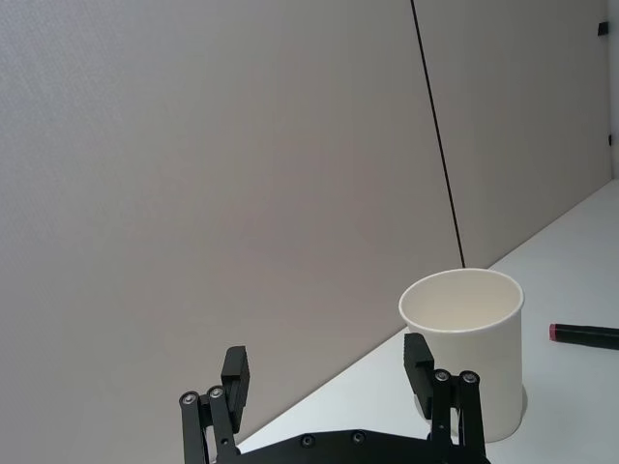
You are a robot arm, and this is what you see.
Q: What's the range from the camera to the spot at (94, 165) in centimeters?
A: 28.0
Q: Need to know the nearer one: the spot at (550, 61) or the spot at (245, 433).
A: spot at (245, 433)
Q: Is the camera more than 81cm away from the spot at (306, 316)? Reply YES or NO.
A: NO.
